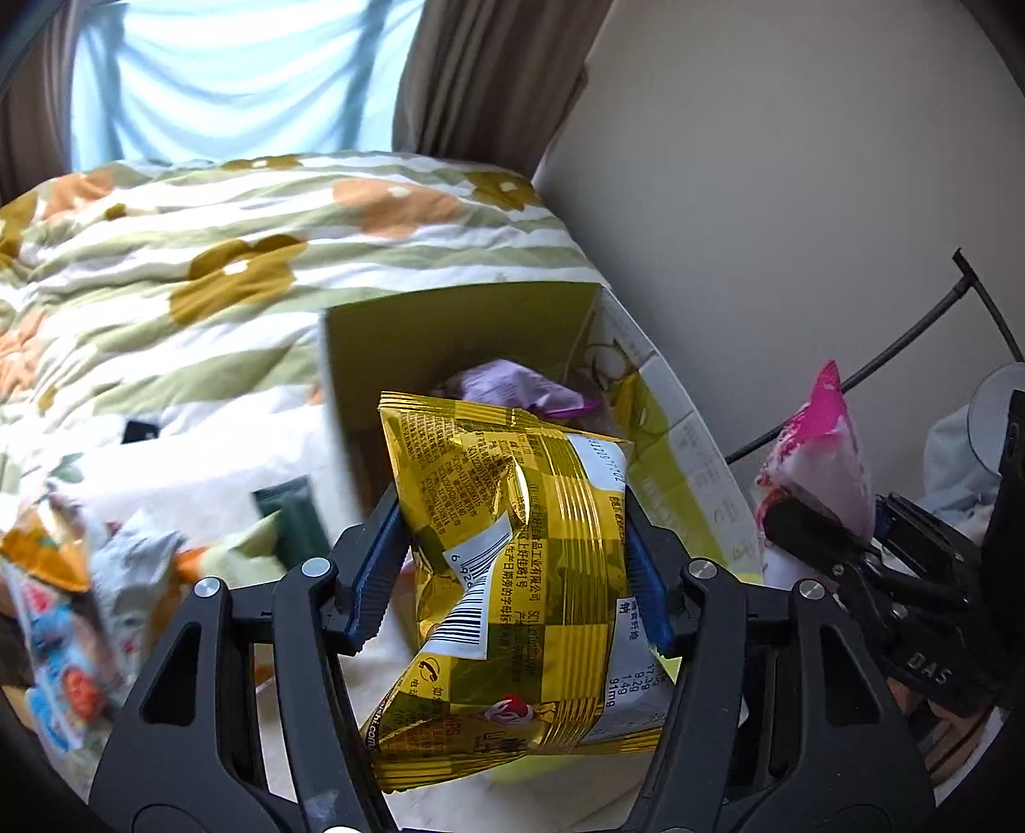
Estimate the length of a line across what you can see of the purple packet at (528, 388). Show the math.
Actual size ≈ 11.9 cm
Edge pixels: (457, 374), (601, 404)
Apparent size = √((601 − 457)² + (404 − 374)²) = 147 px
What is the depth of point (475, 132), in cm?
115.3
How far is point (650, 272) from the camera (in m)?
0.957
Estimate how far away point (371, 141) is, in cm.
114.0
